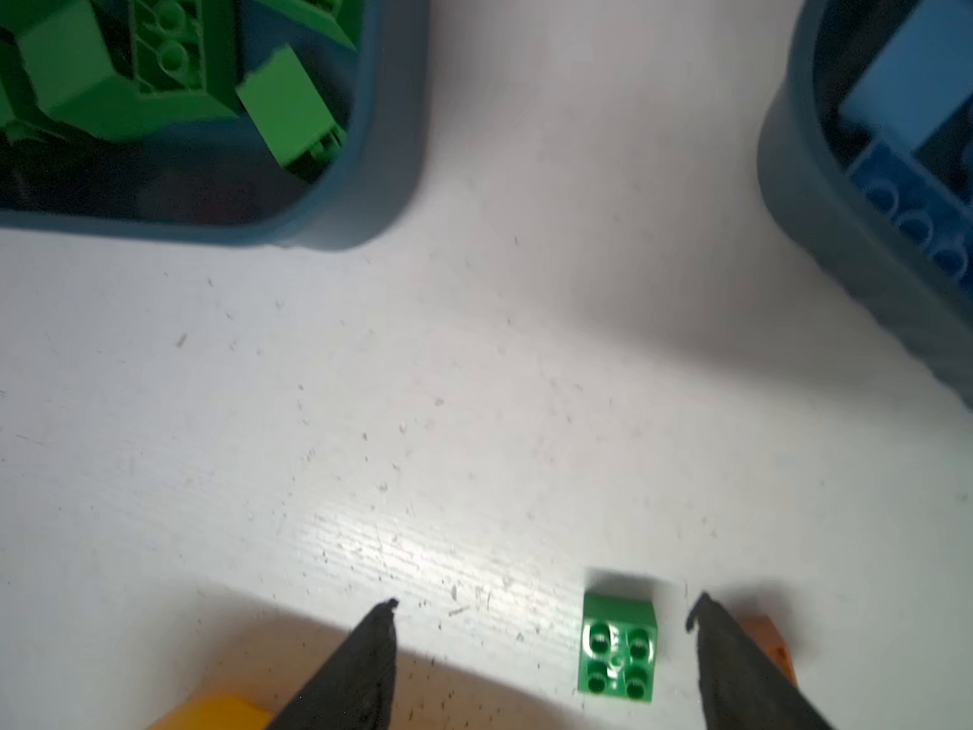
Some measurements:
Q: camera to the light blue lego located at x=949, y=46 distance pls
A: About 14.1 centimetres.
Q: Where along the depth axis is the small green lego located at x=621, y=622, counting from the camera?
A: About 18.0 centimetres.
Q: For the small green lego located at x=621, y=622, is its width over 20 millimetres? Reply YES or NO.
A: YES.
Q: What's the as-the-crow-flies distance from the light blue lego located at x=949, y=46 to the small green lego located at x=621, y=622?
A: About 22.5 centimetres.
